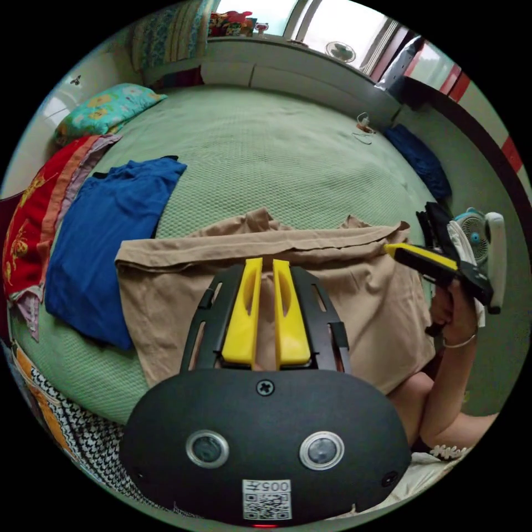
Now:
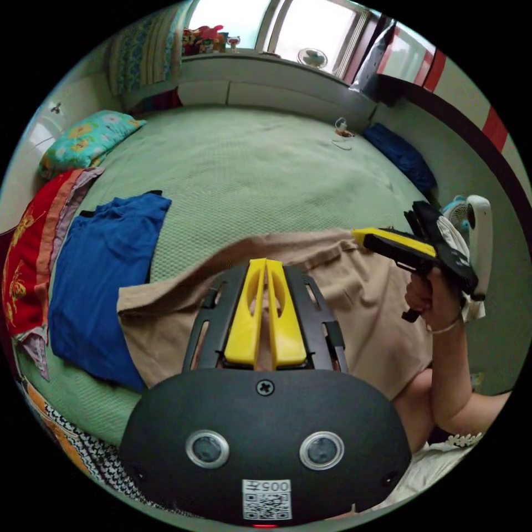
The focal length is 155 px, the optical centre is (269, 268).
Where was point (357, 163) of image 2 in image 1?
[375, 158]
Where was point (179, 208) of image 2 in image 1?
[193, 173]
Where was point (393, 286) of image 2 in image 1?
[398, 279]
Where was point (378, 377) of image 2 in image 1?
[373, 369]
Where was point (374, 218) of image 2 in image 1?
[386, 211]
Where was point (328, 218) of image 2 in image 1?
[341, 202]
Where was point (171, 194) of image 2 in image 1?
[187, 160]
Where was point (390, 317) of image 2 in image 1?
[392, 308]
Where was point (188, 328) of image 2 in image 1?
[187, 287]
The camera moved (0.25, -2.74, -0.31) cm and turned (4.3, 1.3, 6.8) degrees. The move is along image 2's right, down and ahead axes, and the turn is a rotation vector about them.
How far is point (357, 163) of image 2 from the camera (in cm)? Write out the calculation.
Same point in image 1: (375, 158)
Lens distortion: too large to triangulate
Estimated depth ≈ 53.0 cm
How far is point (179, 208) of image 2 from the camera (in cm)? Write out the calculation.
Same point in image 1: (193, 173)
Lens distortion: too large to triangulate
Estimated depth ≈ 24.1 cm
